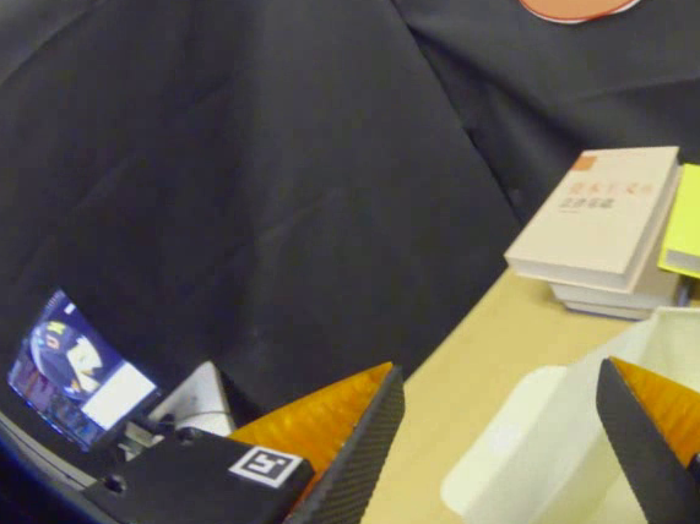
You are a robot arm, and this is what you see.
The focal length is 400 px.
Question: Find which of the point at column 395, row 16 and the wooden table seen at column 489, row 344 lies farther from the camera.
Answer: The point at column 395, row 16

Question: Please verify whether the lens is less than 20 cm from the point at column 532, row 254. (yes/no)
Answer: No

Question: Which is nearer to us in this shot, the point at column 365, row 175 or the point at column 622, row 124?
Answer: The point at column 622, row 124

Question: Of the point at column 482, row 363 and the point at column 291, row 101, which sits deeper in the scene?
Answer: The point at column 291, row 101

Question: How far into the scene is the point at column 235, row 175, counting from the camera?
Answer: 68.4 cm

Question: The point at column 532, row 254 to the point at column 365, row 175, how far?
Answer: 42.5 cm

